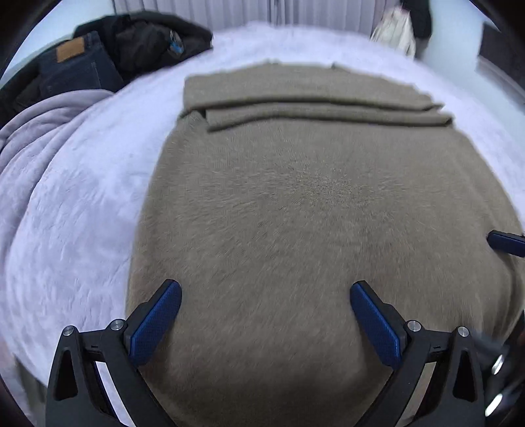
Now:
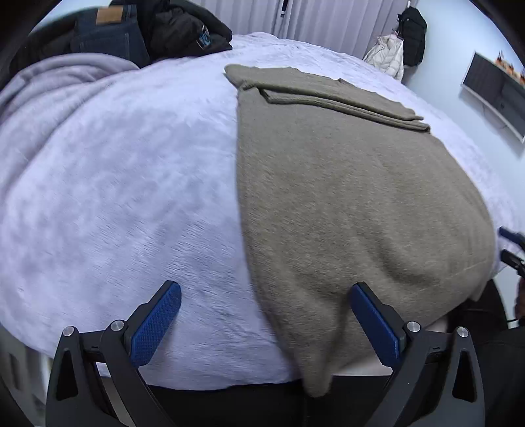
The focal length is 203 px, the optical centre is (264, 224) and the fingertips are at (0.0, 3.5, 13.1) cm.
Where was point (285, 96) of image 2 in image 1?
[234, 114]
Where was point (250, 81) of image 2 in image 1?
[189, 103]
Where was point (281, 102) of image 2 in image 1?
[225, 126]
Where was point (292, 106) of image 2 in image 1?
[241, 128]
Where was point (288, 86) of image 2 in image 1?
[240, 98]
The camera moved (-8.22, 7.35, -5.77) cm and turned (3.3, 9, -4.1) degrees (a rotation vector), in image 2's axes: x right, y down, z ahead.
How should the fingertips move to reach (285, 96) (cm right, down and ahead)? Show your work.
Match in image 1: (234, 114)
Lens distortion: too large to triangulate
Depth by eye ≈ 24.1 cm
Right of the camera ≈ 3.0 cm
Down from the camera ≈ -17.8 cm
Offset = (right, down, depth) − fingertips = (3.0, -17.8, 24.1) − (0.0, 3.5, 13.1) = (3.0, -21.3, 11.0) cm
Between the fingers? no
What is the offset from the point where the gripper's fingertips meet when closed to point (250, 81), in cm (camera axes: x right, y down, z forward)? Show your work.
Match in image 1: (189, 103)
Lens distortion: too large to triangulate
Depth by eye ≈ 24.3 cm
Right of the camera ≈ -2.0 cm
Down from the camera ≈ -20.9 cm
Offset = (right, down, depth) − fingertips = (-2.0, -20.9, 24.3) − (0.0, 3.5, 13.1) = (-2.0, -24.4, 11.2) cm
Between the fingers? no
